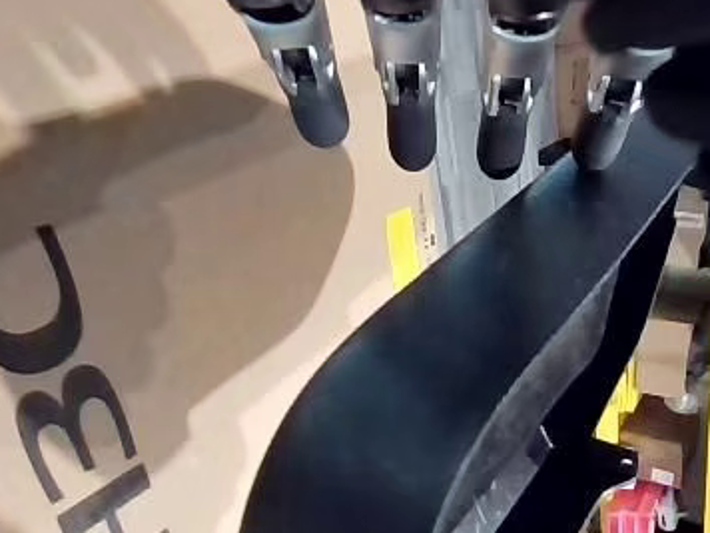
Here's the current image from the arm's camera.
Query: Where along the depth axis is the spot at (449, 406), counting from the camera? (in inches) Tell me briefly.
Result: I'd say 4.3 inches.
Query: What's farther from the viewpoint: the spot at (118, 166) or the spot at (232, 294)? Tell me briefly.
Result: The spot at (232, 294), it's more distant.
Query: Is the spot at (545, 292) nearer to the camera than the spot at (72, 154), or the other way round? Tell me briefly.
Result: The closer one is the spot at (545, 292).
